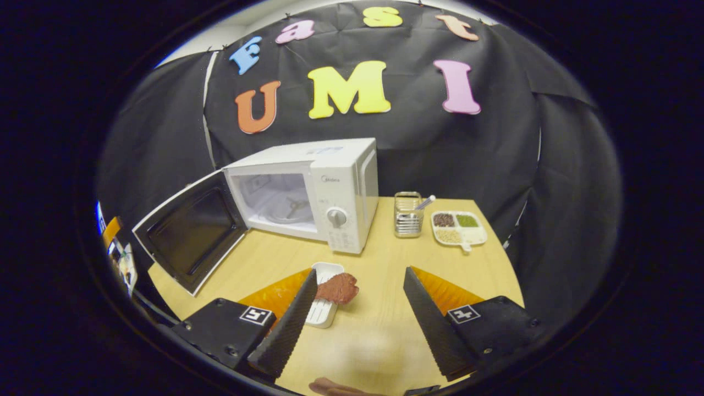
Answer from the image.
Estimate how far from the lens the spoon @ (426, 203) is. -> ~15.9 inches.
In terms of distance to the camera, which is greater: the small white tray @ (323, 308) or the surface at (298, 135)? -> The surface at (298, 135).
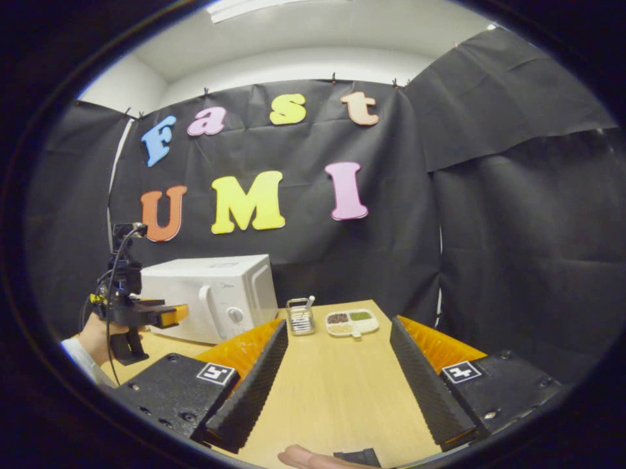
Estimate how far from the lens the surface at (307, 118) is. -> ~37.4 inches.
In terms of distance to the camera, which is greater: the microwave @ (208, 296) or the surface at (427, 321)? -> The surface at (427, 321).
